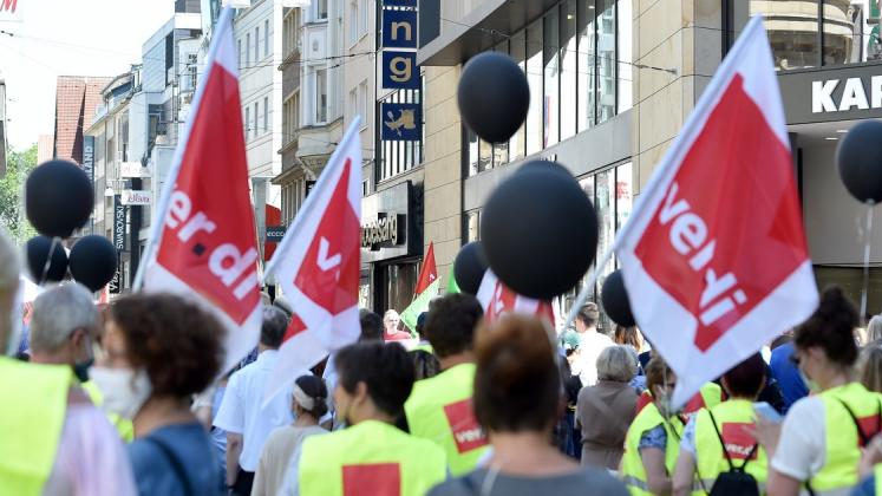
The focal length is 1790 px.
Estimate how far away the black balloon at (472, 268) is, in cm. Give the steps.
Endpoints: (480, 242), (460, 291)
Physical span ≈ 33.7 cm
Apparent span = √((480 − 460)² + (291 − 242)²) = 53 px
Depth = focal length × physical span ÷ apparent span = 1790 × 33.7 ÷ 53 = 1138.2 cm
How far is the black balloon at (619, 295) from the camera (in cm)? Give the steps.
Endpoints: (611, 272), (627, 328)
Physical span ≈ 36.9 cm
Apparent span = √((627 − 611)² + (328 − 272)²) = 58 px
Depth = focal length × physical span ÷ apparent span = 1790 × 36.9 ÷ 58 = 1138.8 cm
